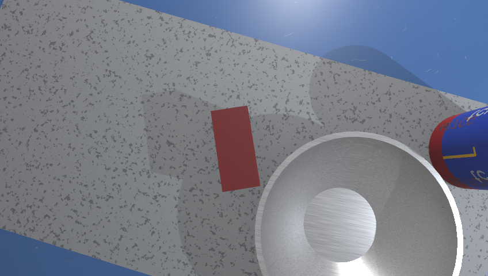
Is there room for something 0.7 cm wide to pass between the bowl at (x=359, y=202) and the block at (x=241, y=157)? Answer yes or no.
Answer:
No
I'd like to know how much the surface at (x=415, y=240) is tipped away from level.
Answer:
41 deg
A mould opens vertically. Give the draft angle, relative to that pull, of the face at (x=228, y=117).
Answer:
90 deg
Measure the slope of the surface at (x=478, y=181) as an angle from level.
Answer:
90 deg
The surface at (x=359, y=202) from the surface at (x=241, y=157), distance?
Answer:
12.9 cm
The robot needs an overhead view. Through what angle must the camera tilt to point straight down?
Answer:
7 deg
